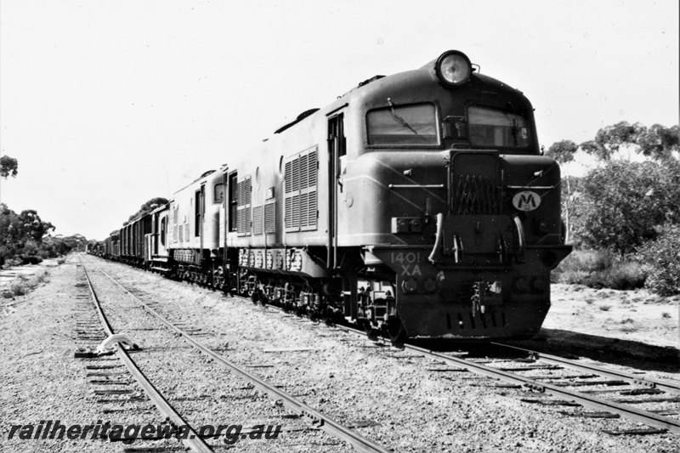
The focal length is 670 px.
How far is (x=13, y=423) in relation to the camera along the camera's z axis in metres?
5.69

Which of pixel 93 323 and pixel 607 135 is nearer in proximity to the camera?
pixel 93 323

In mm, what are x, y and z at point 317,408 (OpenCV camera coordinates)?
(-204, 1648, 6086)

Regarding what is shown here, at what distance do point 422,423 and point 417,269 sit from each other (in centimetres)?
294

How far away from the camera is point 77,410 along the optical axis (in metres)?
6.09

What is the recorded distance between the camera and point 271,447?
4.95 metres

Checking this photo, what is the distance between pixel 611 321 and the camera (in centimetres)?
1399

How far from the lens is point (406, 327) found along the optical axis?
8289mm

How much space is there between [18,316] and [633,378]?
46.1 ft

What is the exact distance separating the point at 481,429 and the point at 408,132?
461 centimetres

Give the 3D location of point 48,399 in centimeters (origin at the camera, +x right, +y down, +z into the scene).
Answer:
(-287, 170, 661)

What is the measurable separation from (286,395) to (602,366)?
405cm

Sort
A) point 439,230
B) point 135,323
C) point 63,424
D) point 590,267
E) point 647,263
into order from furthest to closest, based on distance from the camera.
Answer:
1. point 590,267
2. point 647,263
3. point 135,323
4. point 439,230
5. point 63,424

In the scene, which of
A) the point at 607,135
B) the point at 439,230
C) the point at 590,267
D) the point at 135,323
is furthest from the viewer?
the point at 607,135

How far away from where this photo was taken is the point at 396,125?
29.7ft

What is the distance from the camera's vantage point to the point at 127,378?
7457 mm

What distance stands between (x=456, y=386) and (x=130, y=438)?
332cm

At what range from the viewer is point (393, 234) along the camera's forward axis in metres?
8.39

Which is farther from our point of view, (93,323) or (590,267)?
(590,267)

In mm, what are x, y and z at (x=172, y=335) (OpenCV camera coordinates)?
(-2852, 1858, 11469)

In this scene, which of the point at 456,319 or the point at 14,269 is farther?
the point at 14,269

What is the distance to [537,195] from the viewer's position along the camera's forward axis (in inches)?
349

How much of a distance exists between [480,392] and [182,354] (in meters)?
4.44
